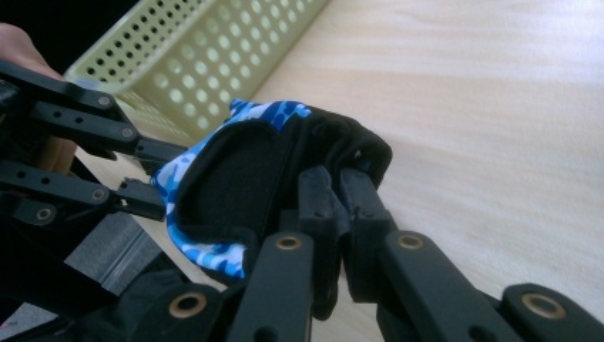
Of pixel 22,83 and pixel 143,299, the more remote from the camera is pixel 143,299.
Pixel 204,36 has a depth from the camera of 23.5 cm.
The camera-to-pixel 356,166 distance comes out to 10.8 cm.
